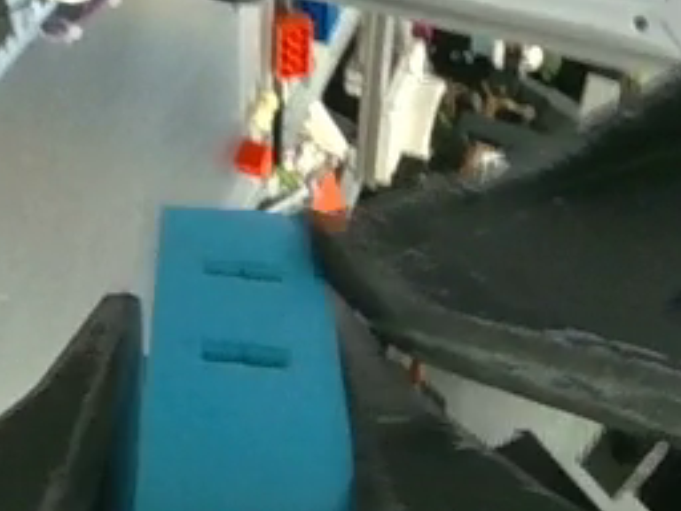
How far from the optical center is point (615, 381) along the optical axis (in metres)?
0.109

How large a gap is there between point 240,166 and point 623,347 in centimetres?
95.3

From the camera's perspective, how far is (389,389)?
0.104 meters

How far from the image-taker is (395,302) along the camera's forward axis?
108mm

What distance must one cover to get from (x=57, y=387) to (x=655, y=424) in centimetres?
5.5

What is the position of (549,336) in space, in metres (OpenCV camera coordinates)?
(0.019, 0.007, 0.110)

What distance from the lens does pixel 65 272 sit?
0.738 m

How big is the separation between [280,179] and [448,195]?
108.6 cm

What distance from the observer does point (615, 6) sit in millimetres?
496

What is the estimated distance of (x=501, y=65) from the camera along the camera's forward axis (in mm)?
1507

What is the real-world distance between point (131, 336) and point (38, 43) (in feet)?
1.721

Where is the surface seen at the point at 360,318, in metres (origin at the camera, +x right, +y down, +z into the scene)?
(0.002, 0.006, 0.116)

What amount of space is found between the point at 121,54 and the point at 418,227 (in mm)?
637

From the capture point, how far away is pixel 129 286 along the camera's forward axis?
0.862 metres

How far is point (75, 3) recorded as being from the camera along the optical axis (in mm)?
629

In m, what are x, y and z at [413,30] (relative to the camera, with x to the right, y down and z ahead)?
(0.098, -0.312, 1.586)

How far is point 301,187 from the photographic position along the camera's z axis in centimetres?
128.2
